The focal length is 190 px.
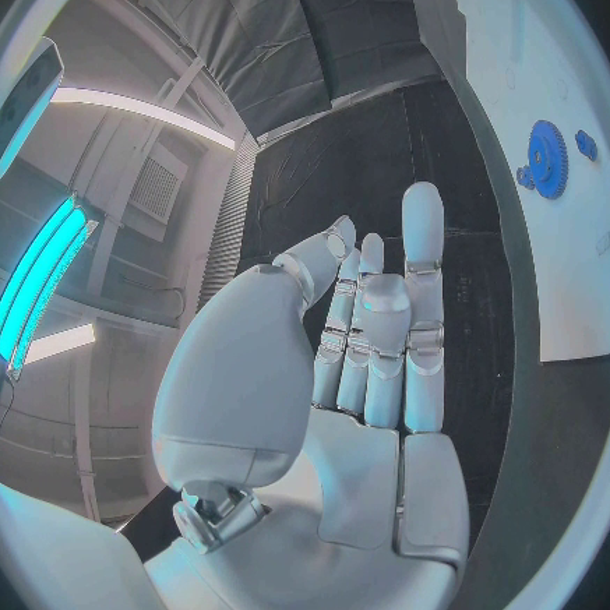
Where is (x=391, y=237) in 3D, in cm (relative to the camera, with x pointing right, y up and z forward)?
(33.4, 20.5, 66.9)

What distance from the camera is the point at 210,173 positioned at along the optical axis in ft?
5.170

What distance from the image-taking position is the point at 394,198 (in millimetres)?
678

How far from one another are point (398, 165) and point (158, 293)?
1.944 m

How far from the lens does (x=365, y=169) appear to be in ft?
2.488

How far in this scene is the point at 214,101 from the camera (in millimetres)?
1737

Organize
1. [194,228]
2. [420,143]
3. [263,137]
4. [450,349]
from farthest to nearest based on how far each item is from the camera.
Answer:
1. [194,228]
2. [263,137]
3. [420,143]
4. [450,349]

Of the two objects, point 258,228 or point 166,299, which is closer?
point 258,228

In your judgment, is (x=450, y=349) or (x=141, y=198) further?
(x=141, y=198)

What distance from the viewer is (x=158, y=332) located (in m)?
1.278

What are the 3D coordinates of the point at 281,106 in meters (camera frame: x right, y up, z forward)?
(-0.139, 0.978, 0.913)

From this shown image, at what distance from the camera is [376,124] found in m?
0.755

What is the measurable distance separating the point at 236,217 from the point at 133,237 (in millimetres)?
1049

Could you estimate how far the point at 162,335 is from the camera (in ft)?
4.370

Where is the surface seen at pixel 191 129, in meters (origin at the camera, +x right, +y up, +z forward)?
(-0.904, 1.133, 1.097)

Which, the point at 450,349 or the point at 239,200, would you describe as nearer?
the point at 450,349

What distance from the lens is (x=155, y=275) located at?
139.5 centimetres

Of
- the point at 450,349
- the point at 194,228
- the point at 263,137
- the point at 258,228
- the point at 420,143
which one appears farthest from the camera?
the point at 194,228

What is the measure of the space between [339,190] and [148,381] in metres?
1.810

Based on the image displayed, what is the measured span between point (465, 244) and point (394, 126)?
564mm

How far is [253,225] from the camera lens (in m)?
1.078

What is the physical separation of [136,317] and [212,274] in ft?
2.504

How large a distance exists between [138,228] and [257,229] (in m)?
1.214
